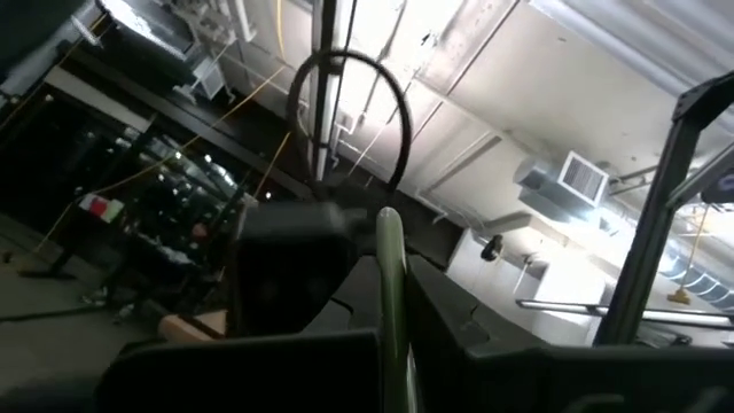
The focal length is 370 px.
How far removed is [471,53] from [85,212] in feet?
12.565

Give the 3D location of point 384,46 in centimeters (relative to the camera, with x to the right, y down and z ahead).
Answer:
(11.9, -126.1, 285.3)

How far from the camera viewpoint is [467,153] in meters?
3.589

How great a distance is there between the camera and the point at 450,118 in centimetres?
327.9

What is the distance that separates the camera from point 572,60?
7.242ft

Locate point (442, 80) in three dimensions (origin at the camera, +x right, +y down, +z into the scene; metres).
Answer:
(0.573, -1.019, 2.921)

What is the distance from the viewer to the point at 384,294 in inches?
3.13

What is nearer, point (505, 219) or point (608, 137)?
point (608, 137)

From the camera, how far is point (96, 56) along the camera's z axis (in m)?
4.557

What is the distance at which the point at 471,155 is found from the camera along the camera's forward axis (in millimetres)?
3563

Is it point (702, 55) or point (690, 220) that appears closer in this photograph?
point (702, 55)

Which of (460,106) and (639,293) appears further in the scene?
(460,106)

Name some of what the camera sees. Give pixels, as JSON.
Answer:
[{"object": "green handle", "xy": [393, 356]}]

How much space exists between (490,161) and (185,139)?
358.4cm

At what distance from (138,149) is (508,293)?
4.792 metres

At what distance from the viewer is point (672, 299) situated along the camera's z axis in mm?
2164

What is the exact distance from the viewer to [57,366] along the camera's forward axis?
2375 millimetres

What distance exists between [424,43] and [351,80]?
1038 millimetres
